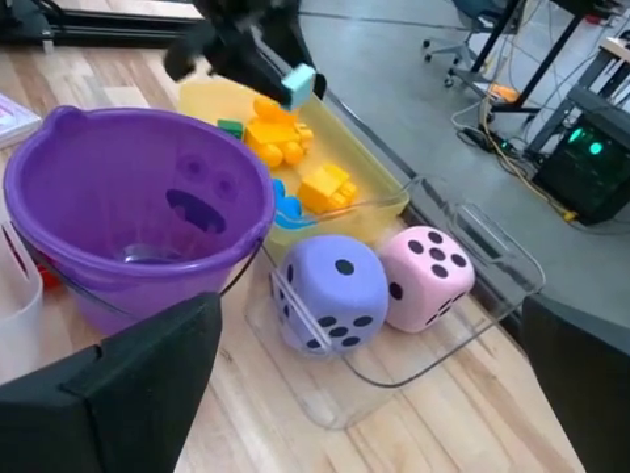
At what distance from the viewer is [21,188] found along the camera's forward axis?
25.9 centimetres

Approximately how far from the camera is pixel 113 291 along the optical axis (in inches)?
10.17

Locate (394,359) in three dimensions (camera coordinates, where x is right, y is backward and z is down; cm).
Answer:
(7.8, -41.4, 12.0)

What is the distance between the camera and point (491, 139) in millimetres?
2875

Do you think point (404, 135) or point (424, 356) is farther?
point (404, 135)

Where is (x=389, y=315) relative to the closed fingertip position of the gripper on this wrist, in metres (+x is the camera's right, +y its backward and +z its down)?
(0.060, -0.319, 0.061)

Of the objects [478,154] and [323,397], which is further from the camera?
[478,154]

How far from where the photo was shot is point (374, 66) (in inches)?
130.70

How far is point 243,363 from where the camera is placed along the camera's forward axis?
366mm

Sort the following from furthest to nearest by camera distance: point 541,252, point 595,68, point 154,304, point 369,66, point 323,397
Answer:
point 369,66
point 595,68
point 541,252
point 323,397
point 154,304

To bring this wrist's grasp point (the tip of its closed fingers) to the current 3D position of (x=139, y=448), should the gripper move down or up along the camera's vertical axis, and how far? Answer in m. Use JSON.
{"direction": "down", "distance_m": 0.017}

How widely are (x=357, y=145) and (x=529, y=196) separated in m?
2.428

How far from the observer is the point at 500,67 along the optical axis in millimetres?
3227

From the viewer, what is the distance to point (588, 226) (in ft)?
8.407

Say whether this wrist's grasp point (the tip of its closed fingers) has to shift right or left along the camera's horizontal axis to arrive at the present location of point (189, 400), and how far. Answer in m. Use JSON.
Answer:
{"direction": "left", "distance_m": 0.042}

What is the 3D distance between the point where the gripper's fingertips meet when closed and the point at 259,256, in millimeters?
229

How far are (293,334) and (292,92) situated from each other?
8.95 inches

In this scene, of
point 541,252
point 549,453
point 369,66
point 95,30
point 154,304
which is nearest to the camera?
point 154,304

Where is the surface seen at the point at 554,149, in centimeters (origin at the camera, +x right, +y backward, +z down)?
(149.5, -258.9, -54.4)

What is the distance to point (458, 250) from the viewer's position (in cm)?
42.9

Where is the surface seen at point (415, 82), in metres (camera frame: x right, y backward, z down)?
(0.794, -3.329, -1.212)

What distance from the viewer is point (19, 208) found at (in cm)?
24.6

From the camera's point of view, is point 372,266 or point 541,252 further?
point 541,252

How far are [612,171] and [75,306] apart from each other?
9.222 ft

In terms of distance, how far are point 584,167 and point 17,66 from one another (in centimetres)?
277.5

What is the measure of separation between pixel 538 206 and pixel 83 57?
2576 mm

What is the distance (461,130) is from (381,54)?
1108 mm
